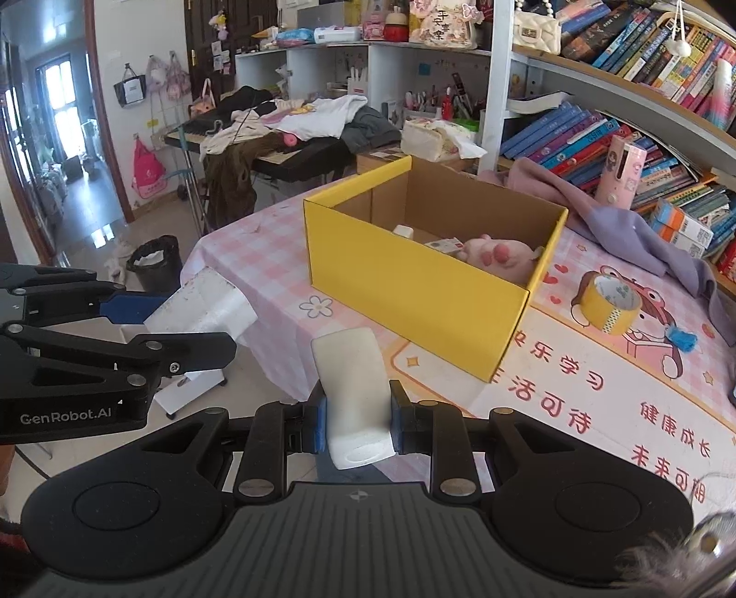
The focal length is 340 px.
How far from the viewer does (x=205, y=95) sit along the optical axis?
1.875 metres

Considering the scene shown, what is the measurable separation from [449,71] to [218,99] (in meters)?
1.697

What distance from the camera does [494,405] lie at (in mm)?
296

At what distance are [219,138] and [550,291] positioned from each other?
0.916 meters

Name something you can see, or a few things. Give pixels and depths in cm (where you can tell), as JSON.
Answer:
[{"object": "small blue tassel", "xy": [681, 341]}, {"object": "small white block", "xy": [405, 230]}, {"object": "narrow white bar", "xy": [352, 391], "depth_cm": 11.9}, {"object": "flat printed packet", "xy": [444, 244]}, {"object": "pink plush toy", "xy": [495, 253], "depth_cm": 35.8}]

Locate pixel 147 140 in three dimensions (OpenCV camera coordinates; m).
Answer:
(-1.543, -1.227, 1.986)

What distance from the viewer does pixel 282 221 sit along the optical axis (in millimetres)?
546

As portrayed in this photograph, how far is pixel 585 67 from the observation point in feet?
1.430

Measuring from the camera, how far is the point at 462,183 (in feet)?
1.429

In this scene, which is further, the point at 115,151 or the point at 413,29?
the point at 115,151

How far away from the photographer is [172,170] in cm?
221.1

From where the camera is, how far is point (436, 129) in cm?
57.7

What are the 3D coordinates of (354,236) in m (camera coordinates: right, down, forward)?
(-0.002, -0.067, 0.324)

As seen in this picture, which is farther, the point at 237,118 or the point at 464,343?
the point at 237,118

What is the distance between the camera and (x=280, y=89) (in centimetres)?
116.6

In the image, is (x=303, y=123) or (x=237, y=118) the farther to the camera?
(x=237, y=118)

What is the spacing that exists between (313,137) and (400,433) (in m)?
0.855

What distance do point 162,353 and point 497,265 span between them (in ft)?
1.132
